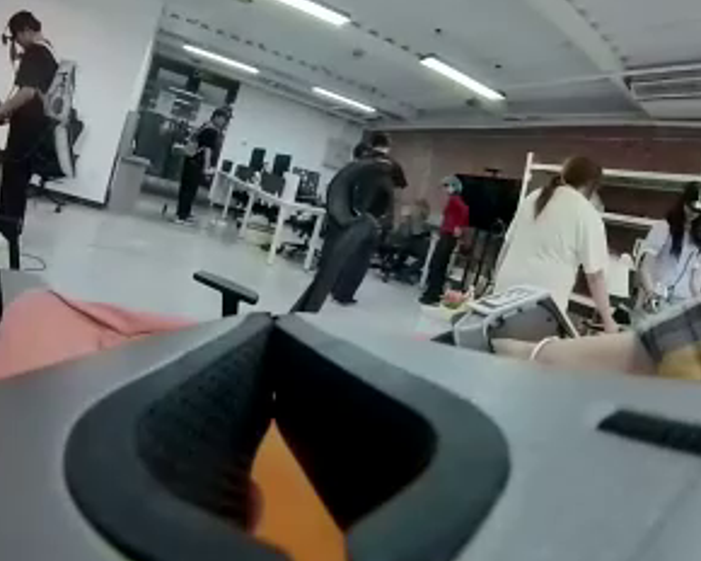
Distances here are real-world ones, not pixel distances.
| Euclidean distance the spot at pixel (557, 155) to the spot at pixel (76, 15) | 6.00 metres |
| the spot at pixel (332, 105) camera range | 4.72 metres |
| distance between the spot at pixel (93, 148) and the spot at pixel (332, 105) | 3.27 metres |
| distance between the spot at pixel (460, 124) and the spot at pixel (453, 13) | 2.27 metres |
